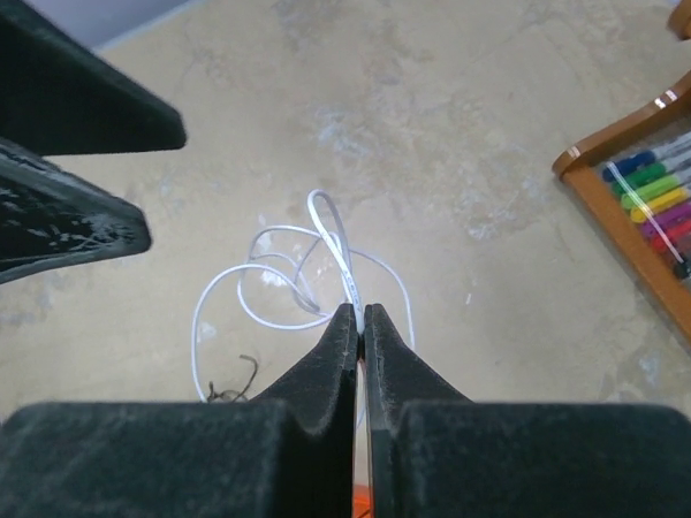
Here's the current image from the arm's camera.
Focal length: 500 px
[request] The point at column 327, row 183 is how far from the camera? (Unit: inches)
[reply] about 17.5 inches
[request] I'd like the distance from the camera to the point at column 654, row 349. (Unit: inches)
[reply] about 14.1 inches
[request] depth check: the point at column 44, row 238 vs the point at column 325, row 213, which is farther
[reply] the point at column 325, row 213
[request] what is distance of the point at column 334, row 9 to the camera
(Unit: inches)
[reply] about 20.2 inches
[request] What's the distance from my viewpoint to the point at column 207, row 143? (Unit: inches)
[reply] about 18.8 inches
